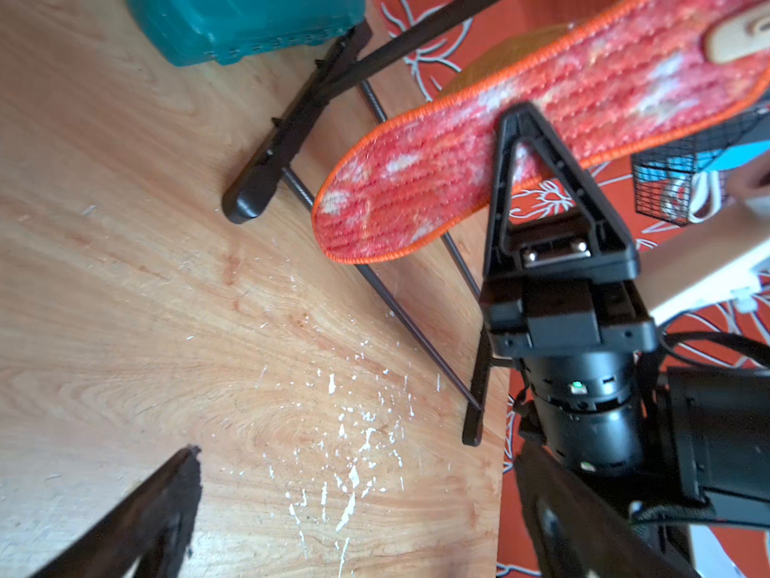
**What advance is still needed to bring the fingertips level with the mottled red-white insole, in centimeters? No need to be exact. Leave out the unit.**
11

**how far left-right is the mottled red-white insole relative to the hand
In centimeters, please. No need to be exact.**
13 to the right

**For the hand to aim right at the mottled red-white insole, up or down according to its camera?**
up

